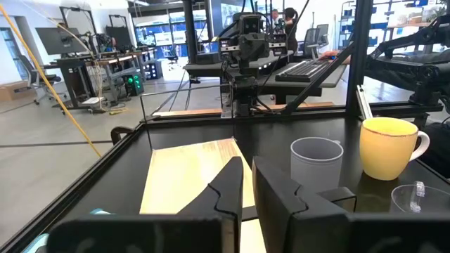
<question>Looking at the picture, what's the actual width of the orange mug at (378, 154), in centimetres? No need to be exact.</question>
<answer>It measures about 12 centimetres.</answer>
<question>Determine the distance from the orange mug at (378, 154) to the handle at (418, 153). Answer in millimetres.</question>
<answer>My estimate is 98 millimetres.</answer>
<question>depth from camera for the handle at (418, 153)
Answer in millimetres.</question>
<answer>438 millimetres.</answer>
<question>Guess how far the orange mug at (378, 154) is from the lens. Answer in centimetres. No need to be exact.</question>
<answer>Depth: 41 centimetres.</answer>
